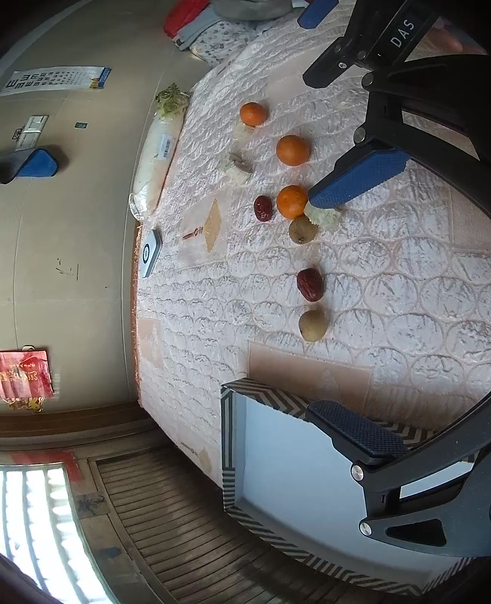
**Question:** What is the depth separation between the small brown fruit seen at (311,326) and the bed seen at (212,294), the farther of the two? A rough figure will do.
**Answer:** Around 13 centimeters.

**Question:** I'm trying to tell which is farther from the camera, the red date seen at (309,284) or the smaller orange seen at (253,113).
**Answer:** The smaller orange.

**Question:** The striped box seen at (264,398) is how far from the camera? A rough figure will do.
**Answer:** Around 20 centimeters.

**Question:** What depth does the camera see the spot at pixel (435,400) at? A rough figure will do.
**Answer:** Around 12 centimeters.

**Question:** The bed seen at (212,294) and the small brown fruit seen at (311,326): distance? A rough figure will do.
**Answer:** Around 16 centimeters.

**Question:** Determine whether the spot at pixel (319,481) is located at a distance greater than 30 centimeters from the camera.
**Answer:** Nope.

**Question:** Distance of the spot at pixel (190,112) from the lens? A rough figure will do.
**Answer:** Around 37 centimeters.

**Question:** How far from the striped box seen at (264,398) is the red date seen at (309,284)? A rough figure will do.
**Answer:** Around 11 centimeters.

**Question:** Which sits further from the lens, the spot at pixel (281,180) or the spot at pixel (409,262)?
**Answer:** The spot at pixel (281,180).

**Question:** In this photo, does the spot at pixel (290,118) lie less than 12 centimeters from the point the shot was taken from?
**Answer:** Nope.

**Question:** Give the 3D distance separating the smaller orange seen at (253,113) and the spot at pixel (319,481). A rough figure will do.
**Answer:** Around 42 centimeters.

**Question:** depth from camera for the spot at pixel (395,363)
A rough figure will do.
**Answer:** Around 14 centimeters.

